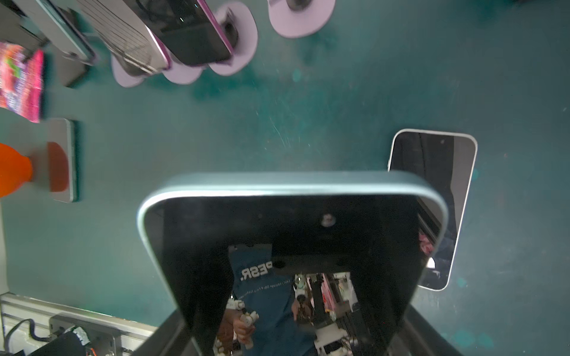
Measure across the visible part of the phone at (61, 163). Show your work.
True size: about 14.7 cm
Edges: (60, 118), (63, 201)
Apparent size = sqrt((63 - 60)^2 + (201 - 118)^2) = 83 px
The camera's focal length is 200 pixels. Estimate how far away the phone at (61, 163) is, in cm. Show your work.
Depth = focal length * true size / apparent size = 200 * 14.7 / 83 = 35.4 cm
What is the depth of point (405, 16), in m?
0.205
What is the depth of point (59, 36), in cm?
25.1
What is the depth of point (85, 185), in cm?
37.2
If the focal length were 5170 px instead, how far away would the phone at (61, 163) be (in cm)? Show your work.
Depth = focal length * true size / apparent size = 5170 * 14.7 / 83 = 915.7 cm
